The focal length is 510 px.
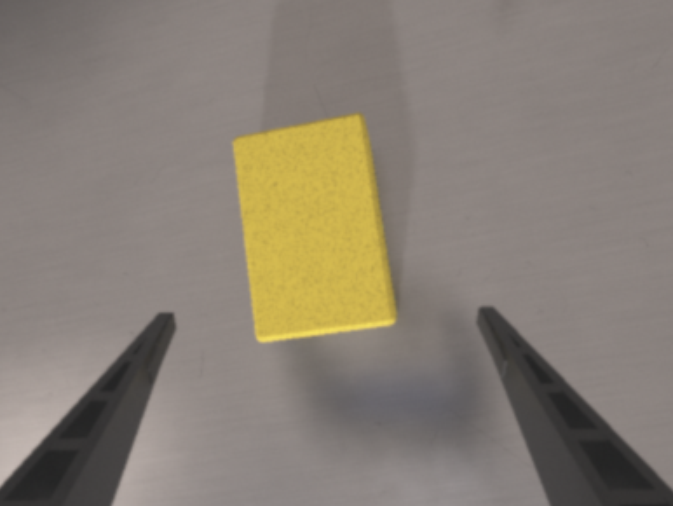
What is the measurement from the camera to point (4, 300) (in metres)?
0.285

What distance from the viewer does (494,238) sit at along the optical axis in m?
0.250

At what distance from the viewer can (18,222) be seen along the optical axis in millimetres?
289

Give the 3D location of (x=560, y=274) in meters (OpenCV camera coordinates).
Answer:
(0.107, 0.011, 0.244)

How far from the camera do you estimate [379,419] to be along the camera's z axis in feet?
0.816

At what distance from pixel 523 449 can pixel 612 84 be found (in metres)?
0.181

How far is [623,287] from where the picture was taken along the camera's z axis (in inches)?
9.43

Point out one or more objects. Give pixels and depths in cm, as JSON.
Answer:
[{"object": "sponge", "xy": [312, 229], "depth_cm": 22.3}]

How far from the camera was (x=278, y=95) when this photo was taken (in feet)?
0.900

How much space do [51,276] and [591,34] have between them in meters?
0.314

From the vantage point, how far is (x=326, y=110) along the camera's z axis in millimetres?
269

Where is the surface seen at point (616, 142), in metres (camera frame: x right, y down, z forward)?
(0.135, -0.053, 0.247)

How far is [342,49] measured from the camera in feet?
0.892
